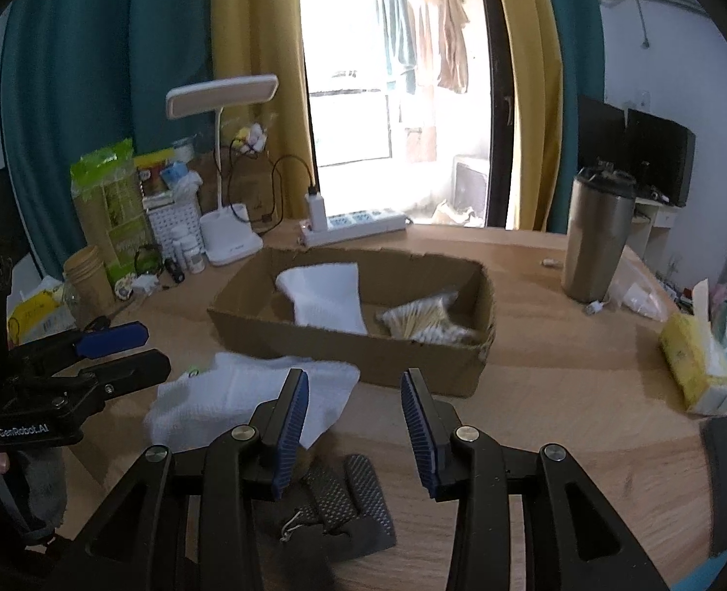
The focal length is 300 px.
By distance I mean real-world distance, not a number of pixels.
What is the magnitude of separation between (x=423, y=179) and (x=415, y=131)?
378 millimetres

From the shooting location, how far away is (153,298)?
1.331ft

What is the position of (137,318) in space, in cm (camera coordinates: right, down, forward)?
(-34.3, 3.5, 36.4)

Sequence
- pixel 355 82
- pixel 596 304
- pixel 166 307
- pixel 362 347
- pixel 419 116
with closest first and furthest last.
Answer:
1. pixel 362 347
2. pixel 596 304
3. pixel 166 307
4. pixel 355 82
5. pixel 419 116

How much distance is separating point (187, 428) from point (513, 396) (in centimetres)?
26.8

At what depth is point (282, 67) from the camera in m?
0.50

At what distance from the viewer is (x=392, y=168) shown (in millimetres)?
2061

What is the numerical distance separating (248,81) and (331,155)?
1859 millimetres

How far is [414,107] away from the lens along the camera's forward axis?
5.226 feet

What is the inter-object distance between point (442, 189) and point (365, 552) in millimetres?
2221

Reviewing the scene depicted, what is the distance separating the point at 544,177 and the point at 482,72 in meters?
0.84

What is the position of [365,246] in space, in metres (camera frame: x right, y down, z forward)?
(0.004, -0.082, 0.498)

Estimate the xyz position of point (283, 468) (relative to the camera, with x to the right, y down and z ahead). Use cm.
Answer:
(-2.2, 4.9, 7.2)

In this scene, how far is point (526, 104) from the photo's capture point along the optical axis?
2.316 ft

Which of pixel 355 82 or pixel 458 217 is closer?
pixel 355 82

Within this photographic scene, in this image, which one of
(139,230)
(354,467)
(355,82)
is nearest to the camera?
(354,467)

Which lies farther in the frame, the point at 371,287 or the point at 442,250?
the point at 442,250

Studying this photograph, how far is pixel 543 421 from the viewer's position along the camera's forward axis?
205 millimetres

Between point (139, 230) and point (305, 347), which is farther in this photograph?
point (139, 230)

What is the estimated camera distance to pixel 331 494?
0.542 ft

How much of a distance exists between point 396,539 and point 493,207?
4.455 feet

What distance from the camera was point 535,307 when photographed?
1.077 ft

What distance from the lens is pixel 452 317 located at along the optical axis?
320 mm
